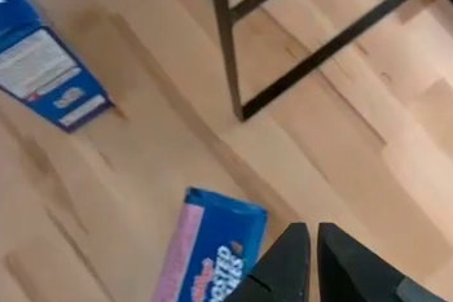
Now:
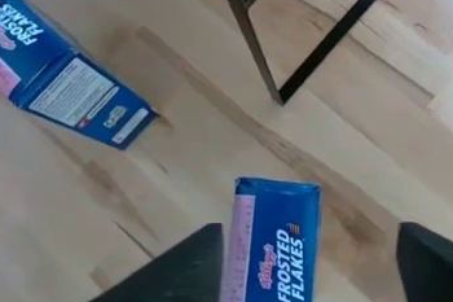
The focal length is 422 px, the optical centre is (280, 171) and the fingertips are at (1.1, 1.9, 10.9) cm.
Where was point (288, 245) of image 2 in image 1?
[227, 263]
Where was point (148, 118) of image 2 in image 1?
[102, 106]
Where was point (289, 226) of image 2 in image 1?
[232, 244]
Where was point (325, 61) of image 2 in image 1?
[292, 88]
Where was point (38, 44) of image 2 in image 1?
[2, 6]
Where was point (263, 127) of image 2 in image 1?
[218, 139]
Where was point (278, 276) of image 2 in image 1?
[212, 293]
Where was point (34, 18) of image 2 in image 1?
out of view
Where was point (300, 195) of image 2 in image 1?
[249, 215]
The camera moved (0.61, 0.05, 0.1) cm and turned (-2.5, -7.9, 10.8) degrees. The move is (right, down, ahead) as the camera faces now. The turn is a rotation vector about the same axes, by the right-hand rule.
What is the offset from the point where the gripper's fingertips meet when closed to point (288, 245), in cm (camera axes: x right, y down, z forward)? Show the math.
Match in image 1: (227, 263)
Lens distortion: small
Corrected for the turn = (227, 263) rotated by (2.5, 7.9, -10.8) degrees = (302, 246)
Parallax in x = 302 - 288 = 14 px
Pixels from centre = 302 - 280 = 22 px
Depth = (focal length * move right - pixels from centre * move ahead) / parallax = (422 * 0.61 - 22 * 0.1) / 14 = (257.42 - 2.2) / 14 = 255.22 / 14 = 18.2 cm
Right of the camera = (x - centre x) * depth / focal length = (288 - 280) * 18.2 / 422 = 0.3 cm
Down from the camera = (y - centre y) * depth / focal length = (245 - 171) * 18.2 / 422 = 3.2 cm
Offset = (right, down, depth) - fingertips = (0.3, 3.2, 18.2) - (1.1, 1.9, 10.9) = (-0.8, 1.3, 7.3) cm
Between the fingers? no
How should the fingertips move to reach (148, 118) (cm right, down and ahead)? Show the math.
Match in image 1: (102, 106)
Lens distortion: small
Corrected for the turn = (102, 106) rotated by (2.5, 7.9, -10.8) degrees = (156, 119)
Parallax in x = 156 - 148 = 8 px, too small to triangulate
Estimated depth ≈ 32.5 cm
Right of the camera = (x - centre x) * depth / focal length = (148 - 280) * 32.5 / 422 = -10.2 cm
Down from the camera = (y - centre y) * depth / focal length = (118 - 171) * 32.5 / 422 = -4.1 cm
Offset = (right, down, depth) - fingertips = (-10.2, -4.1, 32.5) - (1.1, 1.9, 10.9) = (-11.3, -6.0, 21.6) cm
Between the fingers? no
